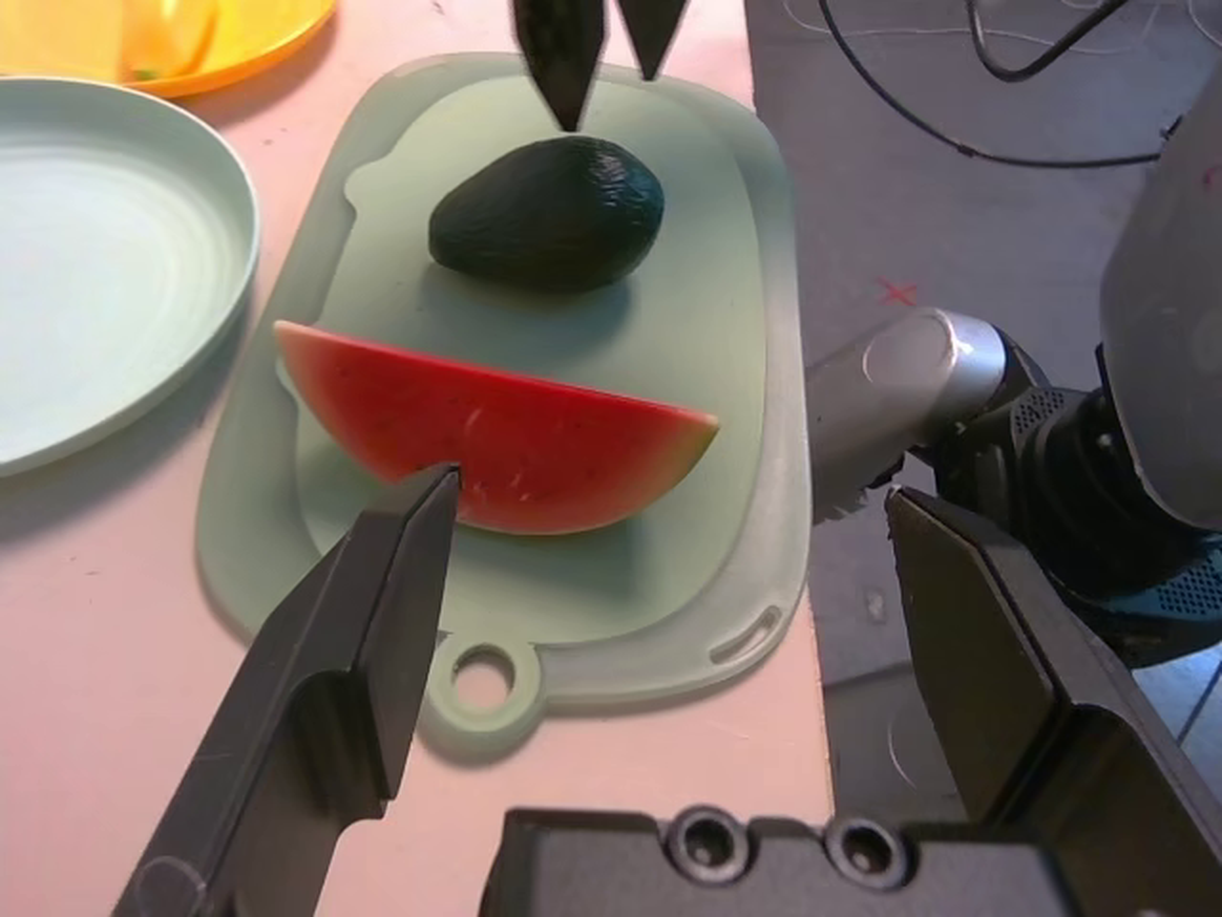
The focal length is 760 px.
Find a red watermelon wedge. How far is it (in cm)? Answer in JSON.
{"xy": [558, 459], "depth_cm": 19.9}
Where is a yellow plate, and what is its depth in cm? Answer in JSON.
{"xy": [48, 37], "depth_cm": 35.5}
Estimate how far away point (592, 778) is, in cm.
20.1
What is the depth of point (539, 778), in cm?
20.0
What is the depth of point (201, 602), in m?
0.223
